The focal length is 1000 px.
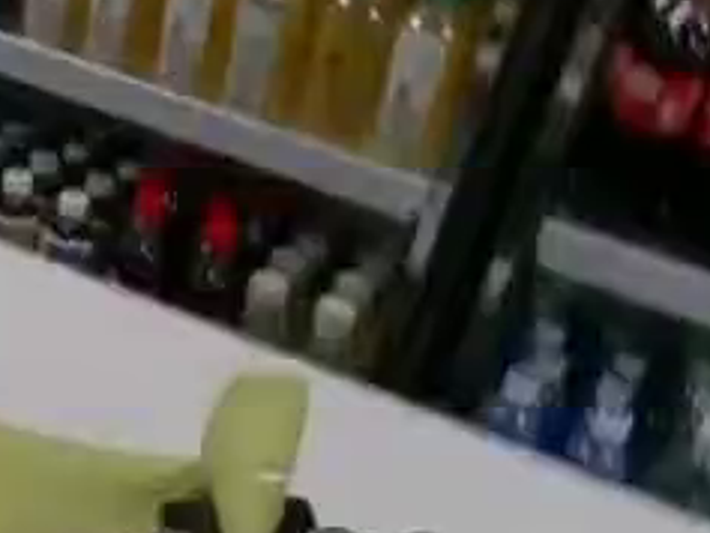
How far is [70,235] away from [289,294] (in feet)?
0.78

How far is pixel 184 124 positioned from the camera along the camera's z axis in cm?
91.5

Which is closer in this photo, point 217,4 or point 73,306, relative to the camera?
point 73,306

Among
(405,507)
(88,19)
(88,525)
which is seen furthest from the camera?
(88,19)

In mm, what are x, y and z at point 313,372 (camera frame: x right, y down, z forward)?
(-18, 43, 399)

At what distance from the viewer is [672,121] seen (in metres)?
0.84

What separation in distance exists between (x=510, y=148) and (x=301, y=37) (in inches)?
9.46

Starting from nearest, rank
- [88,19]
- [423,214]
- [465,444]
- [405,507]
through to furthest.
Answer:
1. [405,507]
2. [465,444]
3. [423,214]
4. [88,19]

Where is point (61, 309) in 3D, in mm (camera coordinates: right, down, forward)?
(-118, 17, 386)

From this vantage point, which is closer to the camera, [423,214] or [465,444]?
[465,444]

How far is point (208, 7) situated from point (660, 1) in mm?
381

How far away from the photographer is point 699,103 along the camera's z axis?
84.3 cm

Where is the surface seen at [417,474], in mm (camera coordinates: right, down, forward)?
(21, 74, 357)

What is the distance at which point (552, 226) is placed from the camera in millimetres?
856

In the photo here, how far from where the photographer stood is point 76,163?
109.6 cm

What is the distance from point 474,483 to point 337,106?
59.7 cm

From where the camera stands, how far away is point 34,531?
0.27m

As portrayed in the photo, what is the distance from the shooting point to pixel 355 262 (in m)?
1.08

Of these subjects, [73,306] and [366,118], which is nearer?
[73,306]

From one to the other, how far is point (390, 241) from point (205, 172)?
0.22 metres

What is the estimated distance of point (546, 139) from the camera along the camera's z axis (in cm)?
77.2

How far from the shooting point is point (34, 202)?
100.2cm

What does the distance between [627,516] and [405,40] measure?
0.58 metres
